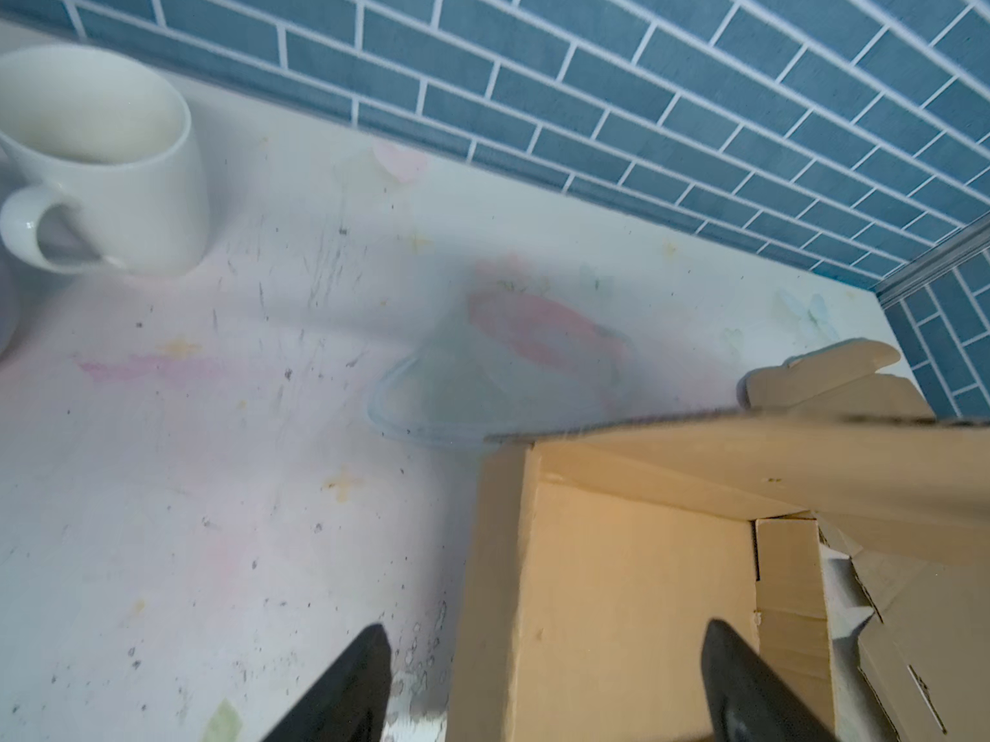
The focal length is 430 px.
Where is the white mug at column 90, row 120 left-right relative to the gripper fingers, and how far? Left 259mm
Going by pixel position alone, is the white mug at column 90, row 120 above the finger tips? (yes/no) Yes
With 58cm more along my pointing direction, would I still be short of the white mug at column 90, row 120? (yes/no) No
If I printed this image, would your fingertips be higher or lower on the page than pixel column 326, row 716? Higher
